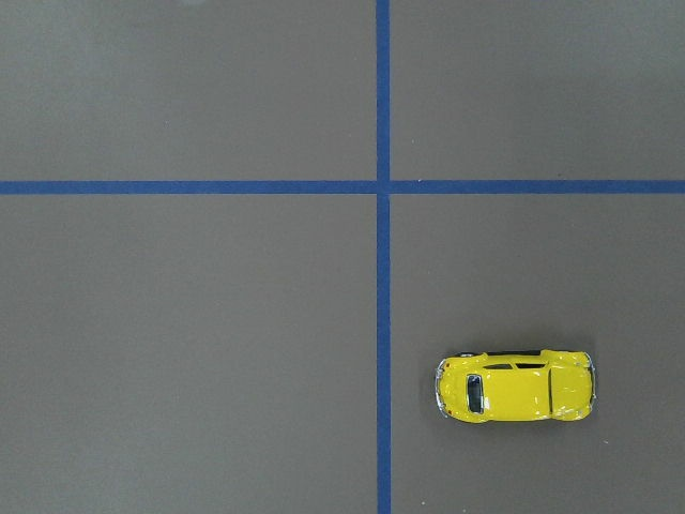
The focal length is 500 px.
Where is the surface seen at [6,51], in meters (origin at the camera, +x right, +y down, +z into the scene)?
(-0.254, -0.157, 0.373)

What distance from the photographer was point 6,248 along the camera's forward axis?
0.371 metres

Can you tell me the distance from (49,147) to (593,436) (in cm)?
45.8

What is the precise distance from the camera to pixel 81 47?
372 millimetres

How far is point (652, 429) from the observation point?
36.5 cm

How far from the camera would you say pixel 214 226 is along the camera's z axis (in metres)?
0.370

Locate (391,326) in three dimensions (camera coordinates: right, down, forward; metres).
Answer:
(0.036, 0.050, 0.368)

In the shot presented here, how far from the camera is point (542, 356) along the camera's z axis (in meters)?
0.349

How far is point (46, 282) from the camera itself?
371 mm

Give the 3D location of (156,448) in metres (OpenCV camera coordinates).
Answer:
(-0.138, 0.140, 0.368)

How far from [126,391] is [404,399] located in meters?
0.206

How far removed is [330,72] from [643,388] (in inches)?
12.97

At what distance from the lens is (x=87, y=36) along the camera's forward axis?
0.372 metres

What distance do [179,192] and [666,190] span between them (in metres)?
0.361

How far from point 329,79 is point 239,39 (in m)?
0.074

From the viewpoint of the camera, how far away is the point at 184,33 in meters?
0.371

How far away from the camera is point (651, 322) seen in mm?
366

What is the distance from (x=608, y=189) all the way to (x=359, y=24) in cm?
22.2
